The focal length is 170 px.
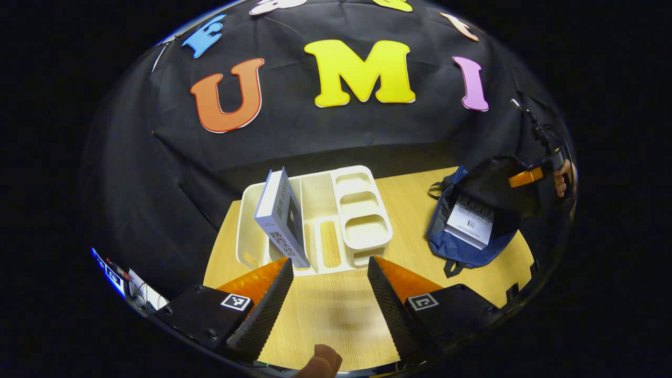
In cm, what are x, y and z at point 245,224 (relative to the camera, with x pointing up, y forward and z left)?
(-9.2, 35.6, 21.7)

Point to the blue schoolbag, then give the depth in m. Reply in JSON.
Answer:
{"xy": [462, 251], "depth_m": 0.316}

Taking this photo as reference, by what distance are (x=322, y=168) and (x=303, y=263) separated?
0.356 meters

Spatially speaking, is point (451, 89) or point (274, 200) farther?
point (451, 89)

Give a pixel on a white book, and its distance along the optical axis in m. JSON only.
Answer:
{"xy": [470, 220], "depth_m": 0.341}

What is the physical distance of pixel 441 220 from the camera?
384mm

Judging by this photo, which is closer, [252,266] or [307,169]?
[252,266]

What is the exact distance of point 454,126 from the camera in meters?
0.472

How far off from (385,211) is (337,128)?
1.057 ft

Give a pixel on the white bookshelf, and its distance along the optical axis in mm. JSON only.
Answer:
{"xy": [362, 210], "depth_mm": 340}

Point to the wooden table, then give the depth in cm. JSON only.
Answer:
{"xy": [336, 315], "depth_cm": 27.1}

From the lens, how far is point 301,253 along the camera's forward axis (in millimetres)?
329

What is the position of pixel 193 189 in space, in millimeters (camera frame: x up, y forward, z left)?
(12, 552, 647)

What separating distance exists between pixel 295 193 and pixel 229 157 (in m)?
0.316

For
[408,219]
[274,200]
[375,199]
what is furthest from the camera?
[408,219]

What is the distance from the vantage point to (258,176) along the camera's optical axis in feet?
1.866

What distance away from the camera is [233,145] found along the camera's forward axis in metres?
0.472

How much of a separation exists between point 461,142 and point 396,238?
539 millimetres

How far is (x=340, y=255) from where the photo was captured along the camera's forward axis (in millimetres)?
404

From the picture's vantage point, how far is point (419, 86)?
38.4 cm

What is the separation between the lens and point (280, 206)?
282mm
